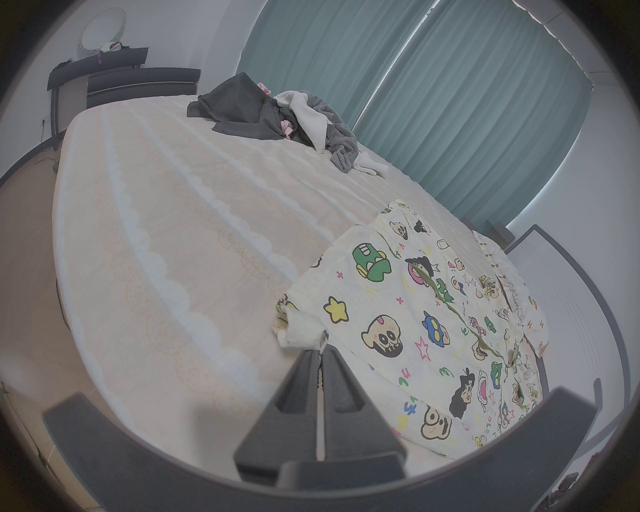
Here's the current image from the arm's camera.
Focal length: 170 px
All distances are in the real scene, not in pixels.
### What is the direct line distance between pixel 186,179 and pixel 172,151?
9.1 cm

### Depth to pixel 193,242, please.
11.6 cm

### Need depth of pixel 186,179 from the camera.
15.3 cm

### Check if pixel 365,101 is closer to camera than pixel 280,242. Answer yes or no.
No

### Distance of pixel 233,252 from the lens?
12.7 cm

